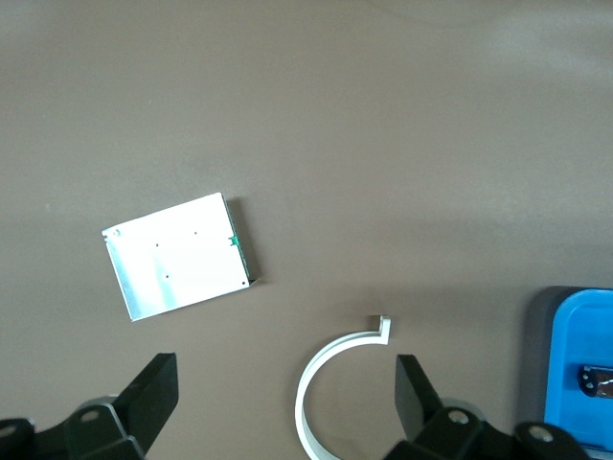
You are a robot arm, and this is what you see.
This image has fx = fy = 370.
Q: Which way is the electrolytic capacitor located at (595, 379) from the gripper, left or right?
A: Right.
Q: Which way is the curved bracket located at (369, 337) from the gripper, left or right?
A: Right.
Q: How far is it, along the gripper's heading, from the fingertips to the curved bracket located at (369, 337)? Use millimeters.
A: 210 mm.
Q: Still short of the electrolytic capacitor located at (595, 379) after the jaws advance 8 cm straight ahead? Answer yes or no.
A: Yes.
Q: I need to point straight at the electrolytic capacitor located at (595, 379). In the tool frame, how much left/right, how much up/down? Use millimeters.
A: 295 mm right, then 100 mm down.
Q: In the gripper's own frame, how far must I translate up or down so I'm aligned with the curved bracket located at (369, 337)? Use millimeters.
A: 62 mm down.
